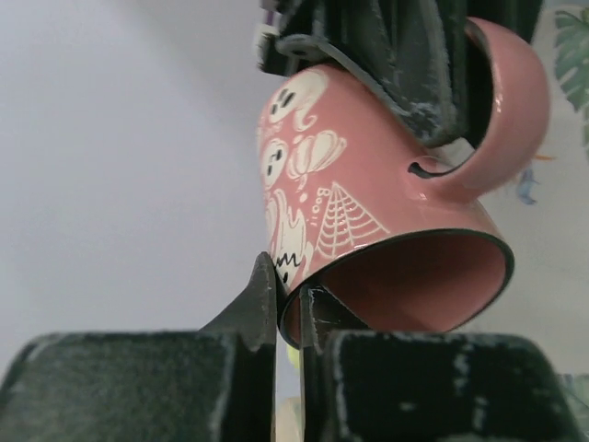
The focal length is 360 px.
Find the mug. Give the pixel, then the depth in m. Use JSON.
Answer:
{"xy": [368, 212], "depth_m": 0.106}

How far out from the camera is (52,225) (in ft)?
1.312

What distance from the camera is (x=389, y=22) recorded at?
123 mm

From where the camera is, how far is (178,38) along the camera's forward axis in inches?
15.96

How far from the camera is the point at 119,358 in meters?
0.033

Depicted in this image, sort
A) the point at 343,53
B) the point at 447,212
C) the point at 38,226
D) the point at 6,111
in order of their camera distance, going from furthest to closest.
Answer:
the point at 38,226
the point at 6,111
the point at 343,53
the point at 447,212

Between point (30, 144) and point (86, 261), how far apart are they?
14.0cm

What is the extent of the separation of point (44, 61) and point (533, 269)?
0.496 metres

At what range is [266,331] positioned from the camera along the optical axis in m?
0.077

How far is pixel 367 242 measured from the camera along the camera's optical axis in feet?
0.335

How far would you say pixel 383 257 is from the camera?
0.598 ft

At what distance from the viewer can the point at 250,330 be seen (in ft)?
0.255

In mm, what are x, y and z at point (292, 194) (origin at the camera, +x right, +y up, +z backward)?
(-2, 10, -131)

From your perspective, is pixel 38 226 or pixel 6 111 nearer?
pixel 6 111

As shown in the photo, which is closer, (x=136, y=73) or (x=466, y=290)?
(x=466, y=290)

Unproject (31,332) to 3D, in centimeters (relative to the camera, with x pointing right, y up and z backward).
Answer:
(-30.9, -12.7, -41.3)

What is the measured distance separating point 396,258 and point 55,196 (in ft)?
1.272

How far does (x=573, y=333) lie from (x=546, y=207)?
8.9cm
